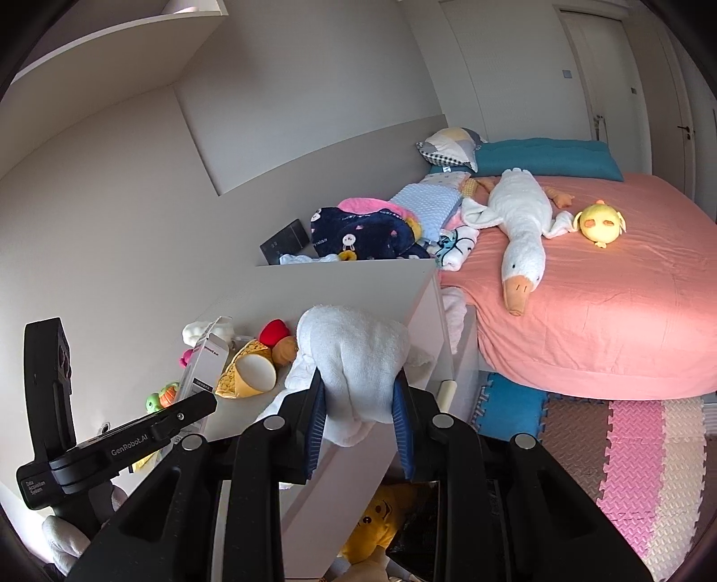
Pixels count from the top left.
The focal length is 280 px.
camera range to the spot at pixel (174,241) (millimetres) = 515
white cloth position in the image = (354,358)
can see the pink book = Nope
